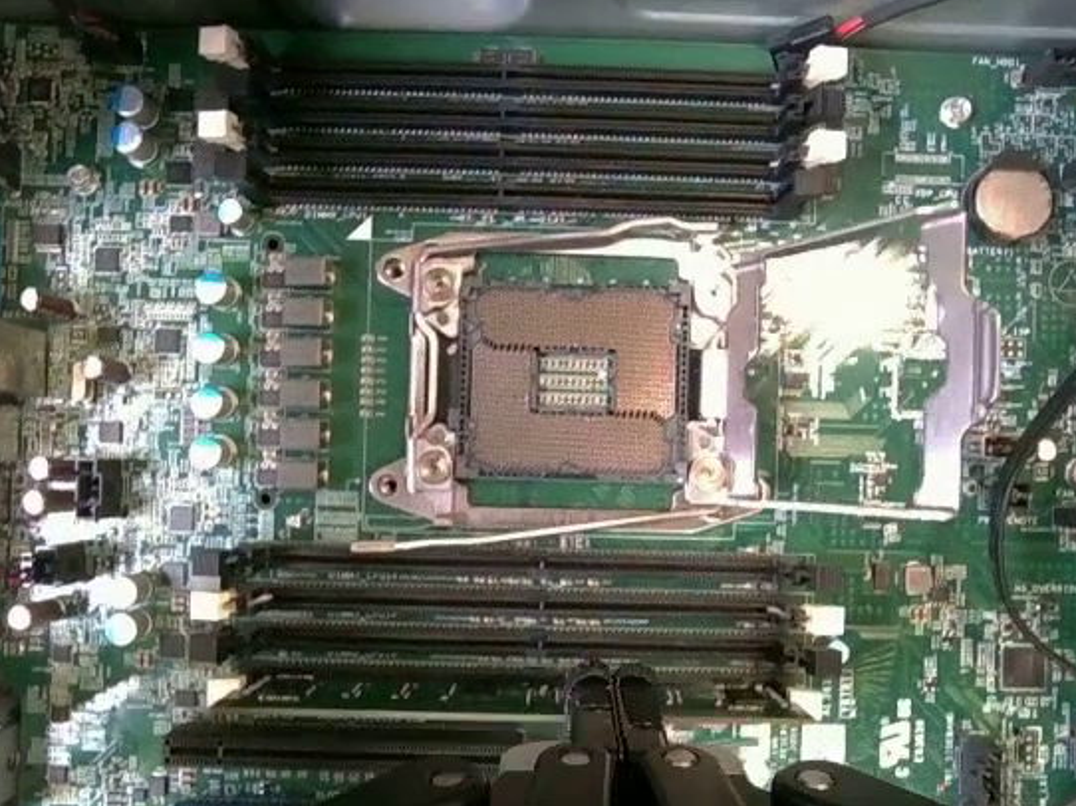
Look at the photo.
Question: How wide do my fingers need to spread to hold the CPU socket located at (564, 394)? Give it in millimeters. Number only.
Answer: 58

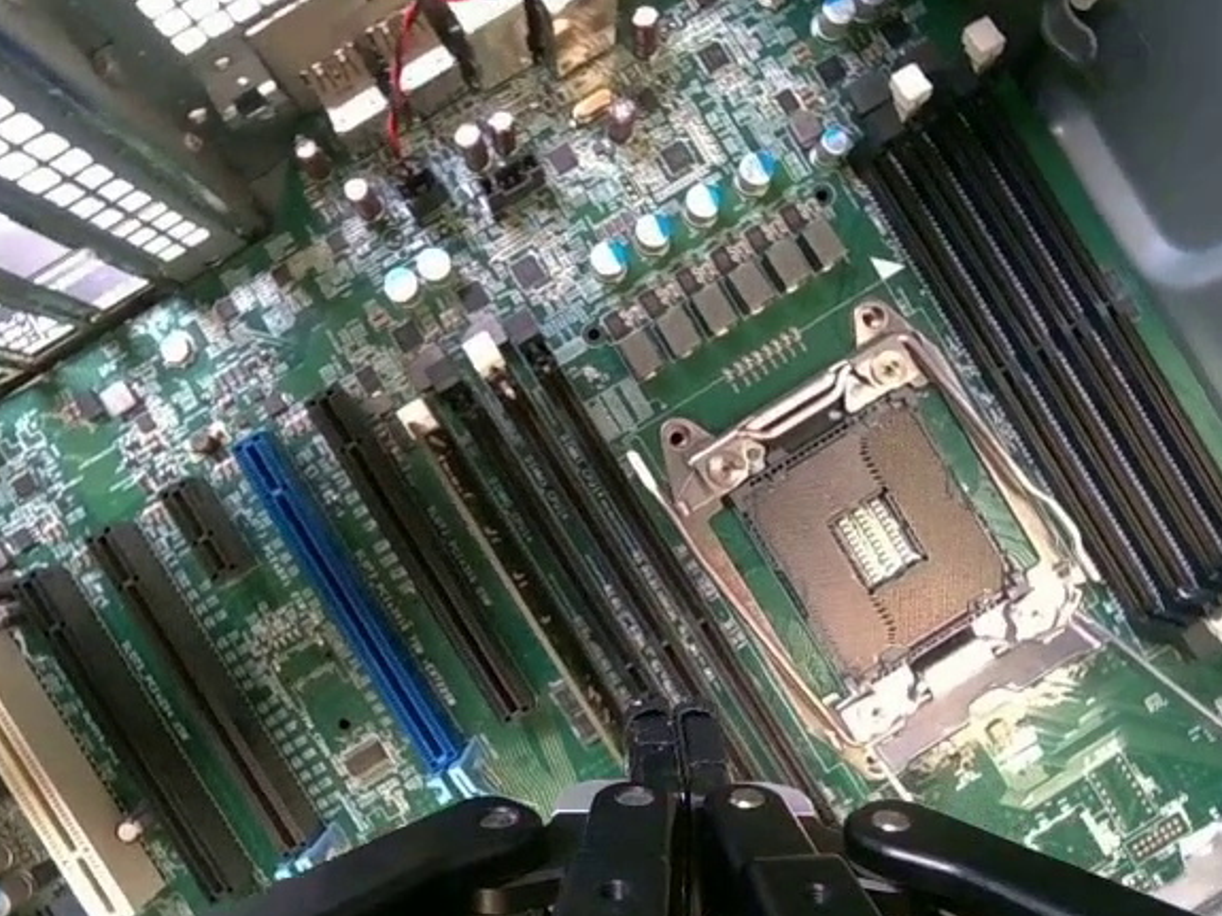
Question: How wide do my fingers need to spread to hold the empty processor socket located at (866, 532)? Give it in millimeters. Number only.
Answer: 48

